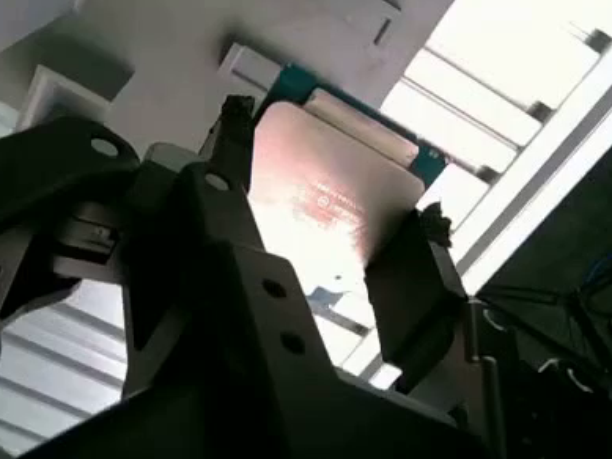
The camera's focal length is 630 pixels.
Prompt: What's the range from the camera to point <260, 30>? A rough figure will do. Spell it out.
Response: twenty-one centimetres

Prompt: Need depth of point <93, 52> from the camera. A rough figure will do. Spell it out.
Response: twenty-one centimetres

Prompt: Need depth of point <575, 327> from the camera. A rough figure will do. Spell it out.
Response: one hundred twenty-nine centimetres

